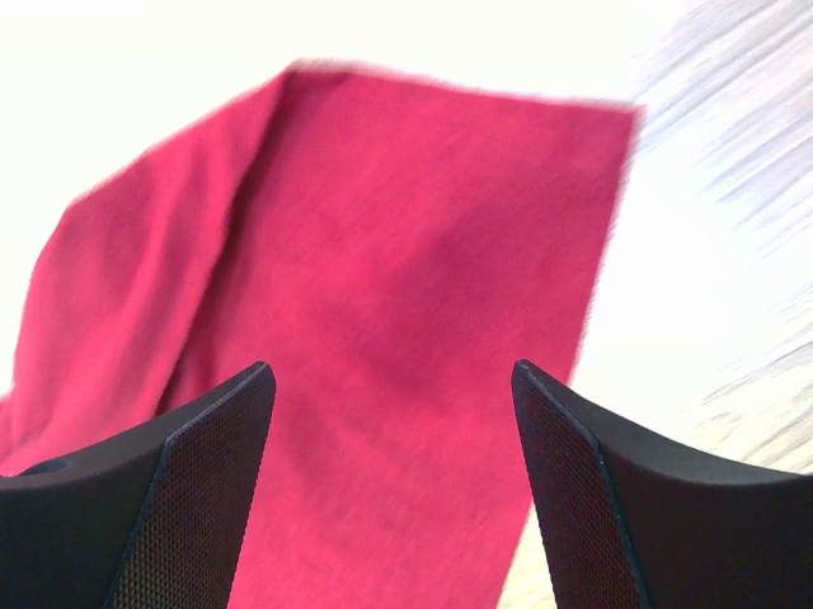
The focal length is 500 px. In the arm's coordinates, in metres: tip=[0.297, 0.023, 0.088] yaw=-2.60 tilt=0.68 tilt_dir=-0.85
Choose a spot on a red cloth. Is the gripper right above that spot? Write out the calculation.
Red cloth: pixel (385, 237)
Where the gripper would land: (419, 318)
Gap right in the picture ≈ -0.014 m
Gap up in the picture ≈ 0.035 m
Picture right, in the arm's axes = (cos(yaw), sin(yaw)) = (cos(-2.60), sin(-2.60)) = (-0.857, -0.516)
Picture up, in the arm's axes = (-sin(yaw), cos(yaw)) = (0.516, -0.857)
Move = gap right · picture right + gap up · picture up = -0.014 · (-0.857, -0.516) + 0.035 · (0.516, -0.857) = (0.030, -0.023) m
Target = tip + move = (0.297, 0.023) + (0.030, -0.023) = (0.327, 0.000) m
Distance to move = √(0.030² + (-0.023)²) = 0.038 m
Lined up (within 0.02 m)? 0.038 ≥ 0.02, so no
